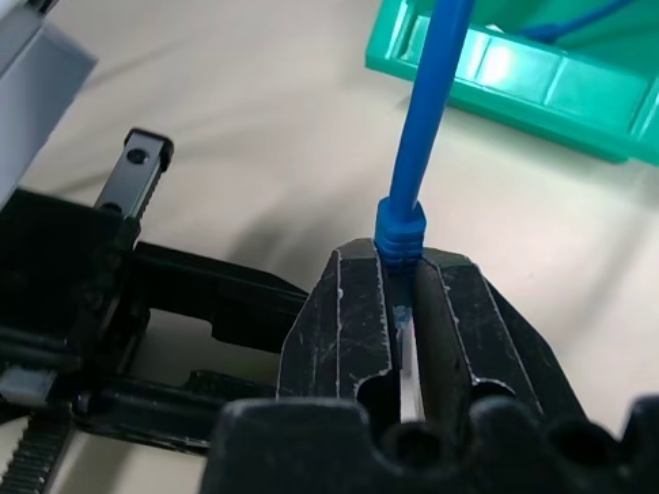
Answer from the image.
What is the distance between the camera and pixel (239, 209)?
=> Approx. 21 cm
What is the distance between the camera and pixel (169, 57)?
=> Approx. 26 cm
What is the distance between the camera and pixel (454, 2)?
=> Approx. 7 cm
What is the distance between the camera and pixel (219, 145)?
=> Approx. 23 cm
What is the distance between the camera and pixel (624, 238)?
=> Approx. 19 cm
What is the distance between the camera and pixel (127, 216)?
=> Approx. 15 cm
